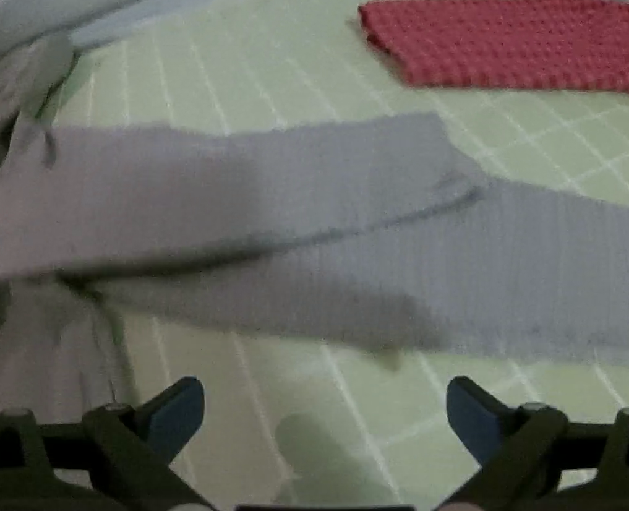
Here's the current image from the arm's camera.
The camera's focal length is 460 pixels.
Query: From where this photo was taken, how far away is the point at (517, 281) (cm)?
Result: 22.7 cm.
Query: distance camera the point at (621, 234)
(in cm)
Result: 23.8 cm.
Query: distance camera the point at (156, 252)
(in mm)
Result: 262 mm.
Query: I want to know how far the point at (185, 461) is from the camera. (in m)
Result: 0.188 m.
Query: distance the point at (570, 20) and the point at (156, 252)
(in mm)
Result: 471 mm.
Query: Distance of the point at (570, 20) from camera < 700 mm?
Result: Yes.
